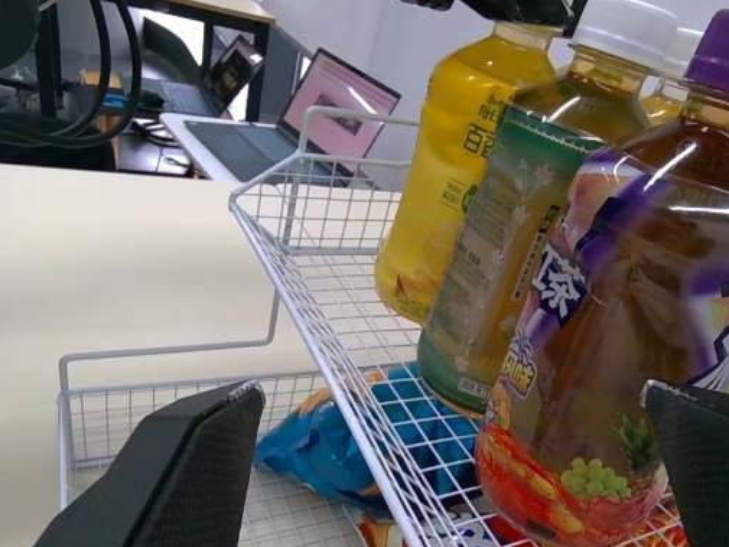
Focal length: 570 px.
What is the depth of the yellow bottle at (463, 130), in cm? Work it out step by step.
True size ≈ 13.9 cm
Endpoints: (378, 293), (519, 24)
Size in pixels = √((519 - 378)² + (293 - 24)²) = 304 px
Distance = focal length × true size / size in pixels = 570 × 13.9 / 304 = 26.1 cm
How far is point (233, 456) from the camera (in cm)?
8.6
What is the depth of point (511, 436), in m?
0.18
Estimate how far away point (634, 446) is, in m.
0.16
